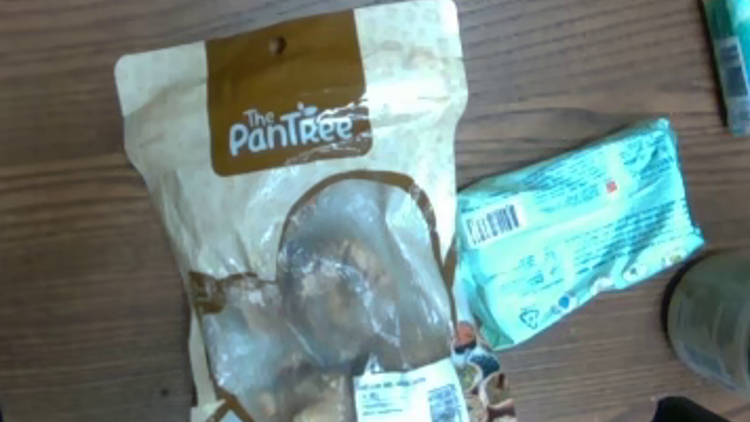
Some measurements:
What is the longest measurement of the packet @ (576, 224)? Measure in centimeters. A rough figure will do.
10 centimeters

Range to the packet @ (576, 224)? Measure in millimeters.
321 millimeters

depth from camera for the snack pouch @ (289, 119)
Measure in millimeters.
290 millimeters

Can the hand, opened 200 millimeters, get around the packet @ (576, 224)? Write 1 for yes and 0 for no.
1

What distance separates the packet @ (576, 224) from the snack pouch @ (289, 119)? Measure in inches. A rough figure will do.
6 inches

